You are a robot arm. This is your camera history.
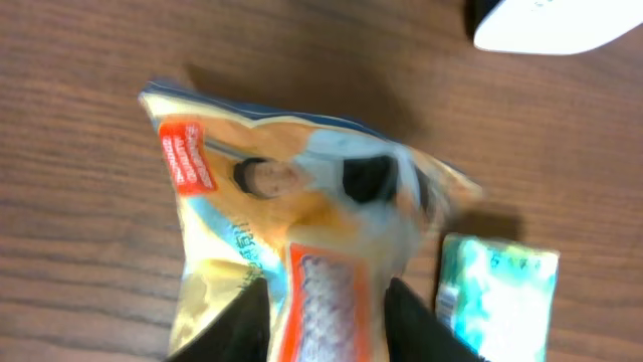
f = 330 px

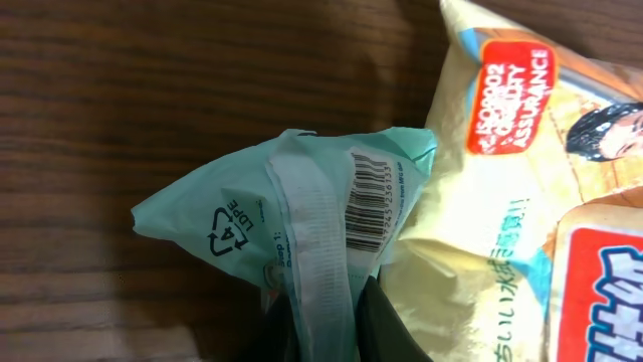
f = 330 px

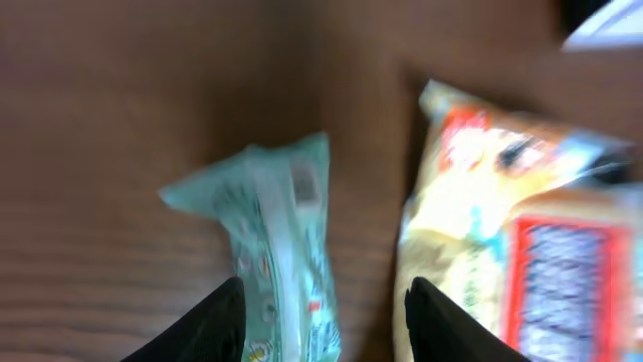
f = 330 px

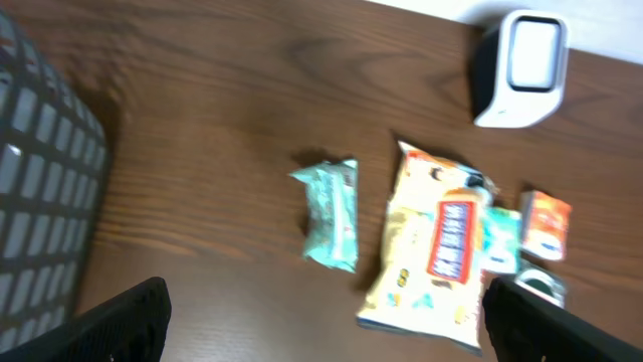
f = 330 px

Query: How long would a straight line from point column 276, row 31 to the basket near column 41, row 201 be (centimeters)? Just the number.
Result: 30.8
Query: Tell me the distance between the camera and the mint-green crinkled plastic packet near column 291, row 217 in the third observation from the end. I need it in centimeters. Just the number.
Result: 7.0
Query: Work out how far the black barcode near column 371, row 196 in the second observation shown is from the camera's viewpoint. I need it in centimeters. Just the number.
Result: 8.0
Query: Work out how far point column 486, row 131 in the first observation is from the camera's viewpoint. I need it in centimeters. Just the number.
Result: 19.1
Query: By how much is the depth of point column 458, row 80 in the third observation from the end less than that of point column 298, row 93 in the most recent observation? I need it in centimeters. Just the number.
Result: 30.6
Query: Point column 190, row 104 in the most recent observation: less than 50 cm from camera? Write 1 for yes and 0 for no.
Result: 1
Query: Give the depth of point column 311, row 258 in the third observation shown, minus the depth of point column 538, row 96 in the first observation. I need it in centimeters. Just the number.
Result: -4.9
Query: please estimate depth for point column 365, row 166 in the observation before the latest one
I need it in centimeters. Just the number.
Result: 19.0
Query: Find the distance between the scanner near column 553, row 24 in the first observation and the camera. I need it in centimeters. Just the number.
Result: 15.4
